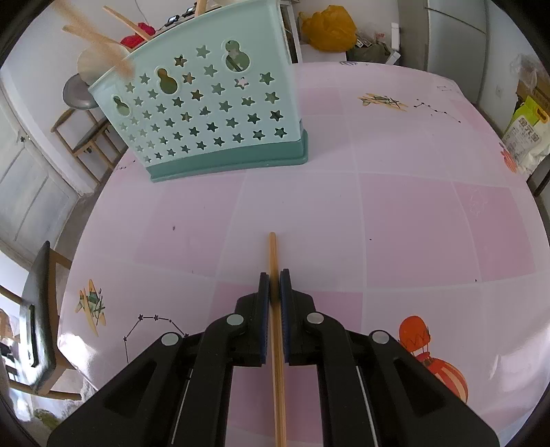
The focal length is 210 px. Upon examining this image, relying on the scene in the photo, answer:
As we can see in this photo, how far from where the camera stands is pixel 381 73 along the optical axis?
28.1 cm

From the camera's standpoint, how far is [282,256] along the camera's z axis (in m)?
0.138

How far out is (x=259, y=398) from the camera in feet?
0.299

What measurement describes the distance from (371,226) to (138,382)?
152mm

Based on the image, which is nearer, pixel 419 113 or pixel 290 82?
pixel 290 82

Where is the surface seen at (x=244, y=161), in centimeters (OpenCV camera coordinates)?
(-2.5, -6.0, 18.6)

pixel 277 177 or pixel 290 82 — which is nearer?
pixel 290 82

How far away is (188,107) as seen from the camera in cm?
13.9

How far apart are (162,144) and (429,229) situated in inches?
9.42

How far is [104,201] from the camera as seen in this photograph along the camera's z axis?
23.5cm

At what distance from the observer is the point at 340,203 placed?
0.150m

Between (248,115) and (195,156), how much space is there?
71mm

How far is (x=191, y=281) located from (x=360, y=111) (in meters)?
0.252

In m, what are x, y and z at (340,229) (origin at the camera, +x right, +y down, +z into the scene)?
(0.046, 0.001, 0.139)

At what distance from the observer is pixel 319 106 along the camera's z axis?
0.759 feet

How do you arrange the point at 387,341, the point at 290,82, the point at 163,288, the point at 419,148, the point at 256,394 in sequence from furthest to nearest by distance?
the point at 419,148 > the point at 163,288 > the point at 290,82 > the point at 256,394 > the point at 387,341

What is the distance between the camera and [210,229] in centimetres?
16.2

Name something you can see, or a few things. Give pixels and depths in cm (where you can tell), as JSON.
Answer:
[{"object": "stool", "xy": [79, 103]}, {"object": "rice bag", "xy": [526, 137]}, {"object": "pink tablecloth", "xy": [395, 206], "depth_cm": 13.8}]
